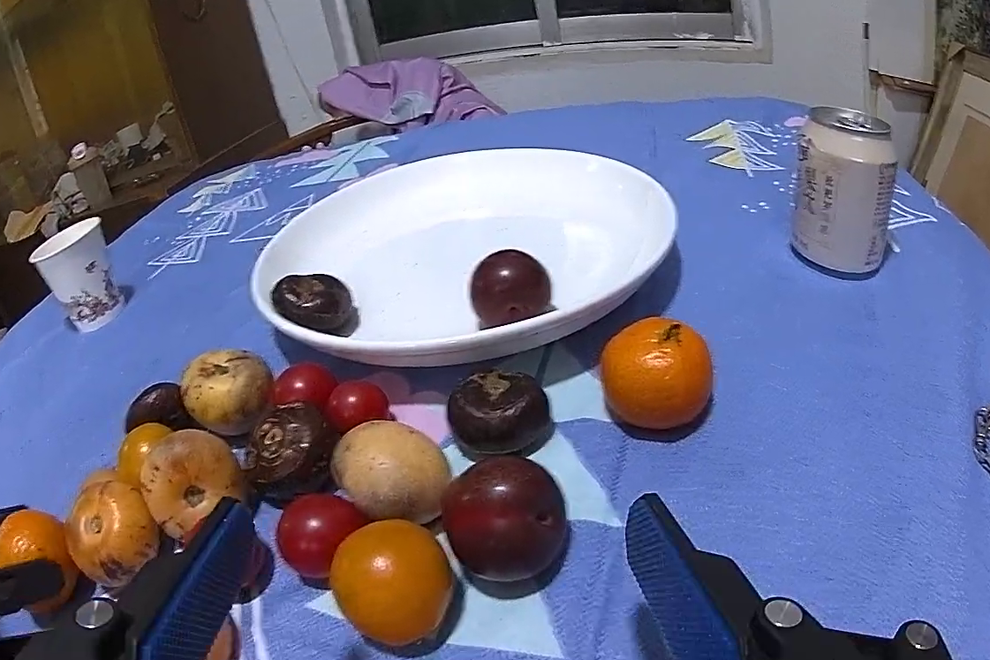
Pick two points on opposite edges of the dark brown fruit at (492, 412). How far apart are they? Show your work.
Physical size ≈ 3.9 cm
Edge pixels: (448, 416), (549, 407)
Size in pixels = √((549 − 448)² + (416 − 407)²) = 101 px
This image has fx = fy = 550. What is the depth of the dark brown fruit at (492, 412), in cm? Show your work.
Distance from the camera = focal length × physical size / size in pixels = 550 × 3.9 / 101 = 21.2 cm
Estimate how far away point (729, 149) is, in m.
0.41
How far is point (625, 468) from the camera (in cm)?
19.4
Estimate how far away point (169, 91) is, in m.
1.06
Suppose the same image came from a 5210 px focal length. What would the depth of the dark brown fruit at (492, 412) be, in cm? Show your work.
Distance from the camera = focal length × physical size / size in pixels = 5210 × 3.9 / 101 = 201.2 cm
